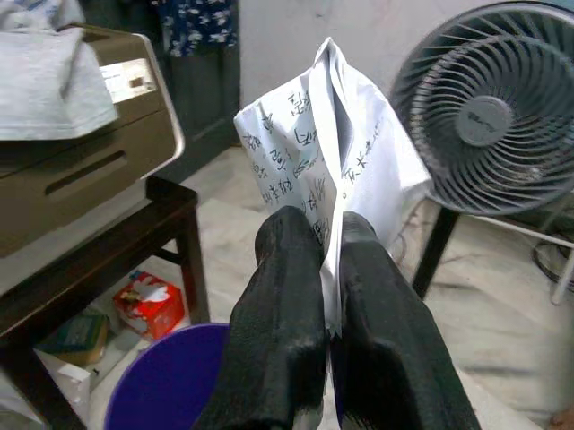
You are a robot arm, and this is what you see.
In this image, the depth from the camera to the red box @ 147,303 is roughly 88.2 centimeters.
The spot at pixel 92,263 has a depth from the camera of 56.0 centimeters.
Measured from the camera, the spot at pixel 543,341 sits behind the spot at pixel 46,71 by 57.5 centimeters.
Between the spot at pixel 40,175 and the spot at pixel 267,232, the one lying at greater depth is the spot at pixel 40,175.
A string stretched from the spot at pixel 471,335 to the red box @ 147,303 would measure 85.5 centimeters.
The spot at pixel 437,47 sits 45.5 centimeters from the camera.
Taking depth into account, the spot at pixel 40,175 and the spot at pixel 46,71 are 11.8 centimeters apart.
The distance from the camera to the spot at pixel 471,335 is 97.8 centimeters.
